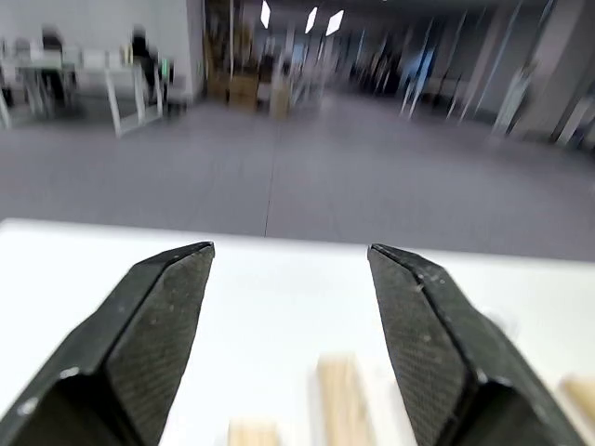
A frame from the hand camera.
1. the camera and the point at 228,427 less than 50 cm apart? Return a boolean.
True
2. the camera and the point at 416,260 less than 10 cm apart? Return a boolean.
True
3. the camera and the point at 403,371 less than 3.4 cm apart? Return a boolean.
False
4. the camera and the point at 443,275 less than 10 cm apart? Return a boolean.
True
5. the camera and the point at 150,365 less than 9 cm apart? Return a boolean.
True
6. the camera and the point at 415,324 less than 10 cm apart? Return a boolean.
True
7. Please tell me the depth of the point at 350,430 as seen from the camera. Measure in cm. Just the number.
22.7
